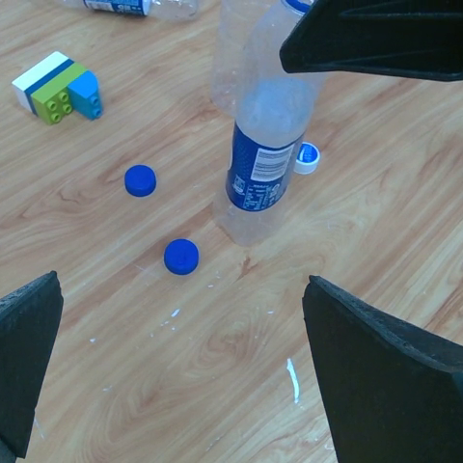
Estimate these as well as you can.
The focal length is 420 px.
Getting the bottle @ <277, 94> to the blue cap @ <180, 256> means moving it which way on screen, right or left?
(A) right
(B) left
B
The blue cap @ <180, 256> stays put; to reach it, must the bottle move farther from the camera or closer to it?
(A) farther
(B) closer
A
Does the blue cap @ <180, 256> have a width above 2 inches?
(A) Yes
(B) No
B
Is the bottle down or up from the blue cap @ <180, 256> as it appears in the image?
(A) up
(B) down
A
